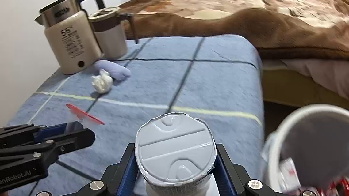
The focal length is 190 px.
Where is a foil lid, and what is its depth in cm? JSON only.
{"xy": [175, 156], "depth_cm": 10.0}
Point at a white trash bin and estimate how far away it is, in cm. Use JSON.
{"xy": [328, 171], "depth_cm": 25.5}
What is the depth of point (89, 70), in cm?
47.9
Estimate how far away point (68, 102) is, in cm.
38.3
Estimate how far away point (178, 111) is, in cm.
30.5
